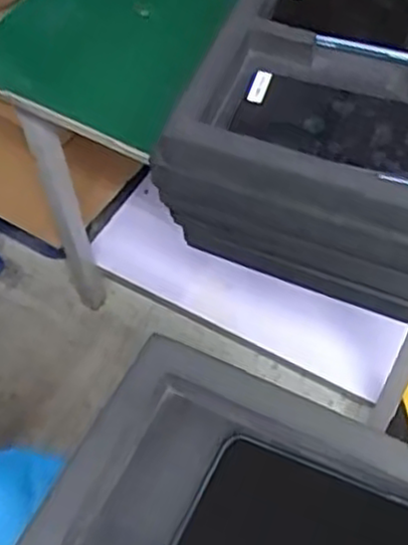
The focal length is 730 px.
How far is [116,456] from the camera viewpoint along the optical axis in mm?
408

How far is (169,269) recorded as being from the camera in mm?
1104

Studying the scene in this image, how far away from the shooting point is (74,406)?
1.100 m

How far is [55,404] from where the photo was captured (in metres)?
1.103

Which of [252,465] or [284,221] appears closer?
[252,465]

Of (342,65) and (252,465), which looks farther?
(342,65)

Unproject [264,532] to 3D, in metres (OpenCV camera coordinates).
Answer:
(0.031, 0.129, 0.375)

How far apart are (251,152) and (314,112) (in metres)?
0.074

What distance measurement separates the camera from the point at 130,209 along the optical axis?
1.140 metres

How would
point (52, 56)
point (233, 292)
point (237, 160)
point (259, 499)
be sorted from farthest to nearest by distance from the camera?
point (233, 292) > point (52, 56) > point (237, 160) > point (259, 499)

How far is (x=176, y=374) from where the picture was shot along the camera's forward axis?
41.4cm

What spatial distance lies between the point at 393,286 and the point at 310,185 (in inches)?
4.58

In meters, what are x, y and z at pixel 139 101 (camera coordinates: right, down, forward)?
(-0.063, -0.168, 0.724)

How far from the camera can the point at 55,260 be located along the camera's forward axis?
4.086 feet

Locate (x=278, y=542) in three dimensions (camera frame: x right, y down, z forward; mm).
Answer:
(38, 133, 370)

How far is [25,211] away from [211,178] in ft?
2.556

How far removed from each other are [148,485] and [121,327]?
778 mm

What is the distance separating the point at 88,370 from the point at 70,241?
0.212m

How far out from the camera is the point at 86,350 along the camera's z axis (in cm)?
115.0

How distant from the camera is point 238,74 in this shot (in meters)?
0.544

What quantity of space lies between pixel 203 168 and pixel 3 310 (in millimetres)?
752

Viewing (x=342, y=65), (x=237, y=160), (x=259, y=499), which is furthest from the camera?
(x=342, y=65)
